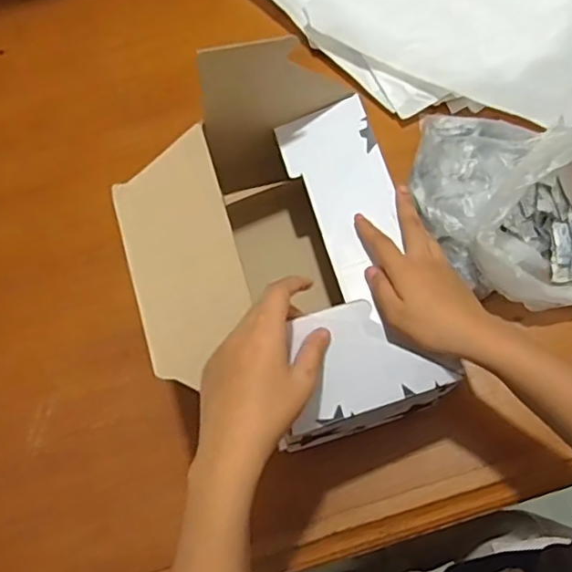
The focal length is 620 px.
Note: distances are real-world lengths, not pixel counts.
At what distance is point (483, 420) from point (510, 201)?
0.804 ft

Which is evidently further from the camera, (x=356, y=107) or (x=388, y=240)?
(x=356, y=107)

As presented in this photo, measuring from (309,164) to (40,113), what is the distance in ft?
1.19

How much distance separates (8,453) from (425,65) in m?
0.58

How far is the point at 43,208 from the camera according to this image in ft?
2.31

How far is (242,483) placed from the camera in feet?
1.22

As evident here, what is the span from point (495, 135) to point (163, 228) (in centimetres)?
32.8

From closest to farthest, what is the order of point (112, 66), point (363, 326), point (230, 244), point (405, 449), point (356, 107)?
point (363, 326), point (230, 244), point (356, 107), point (405, 449), point (112, 66)

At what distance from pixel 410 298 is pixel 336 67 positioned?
35.7cm

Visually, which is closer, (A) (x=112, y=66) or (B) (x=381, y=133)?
(B) (x=381, y=133)

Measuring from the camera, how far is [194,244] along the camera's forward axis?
19.46 inches

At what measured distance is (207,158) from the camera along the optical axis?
1.745 ft

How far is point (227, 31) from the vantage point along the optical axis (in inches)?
29.44

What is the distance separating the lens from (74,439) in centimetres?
61.9

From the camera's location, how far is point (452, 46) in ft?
2.19

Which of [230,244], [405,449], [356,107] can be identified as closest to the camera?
[230,244]

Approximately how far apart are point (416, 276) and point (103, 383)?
347 mm

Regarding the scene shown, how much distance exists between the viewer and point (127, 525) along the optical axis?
1.937ft

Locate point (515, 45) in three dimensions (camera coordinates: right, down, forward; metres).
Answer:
(0.249, -0.260, 0.649)

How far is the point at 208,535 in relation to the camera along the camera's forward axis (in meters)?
0.36

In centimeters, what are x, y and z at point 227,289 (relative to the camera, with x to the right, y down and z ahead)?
(-4.4, 0.4, 49.8)

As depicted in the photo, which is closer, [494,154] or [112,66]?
[494,154]

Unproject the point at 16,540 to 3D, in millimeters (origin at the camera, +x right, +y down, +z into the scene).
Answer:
(-243, 234, 593)
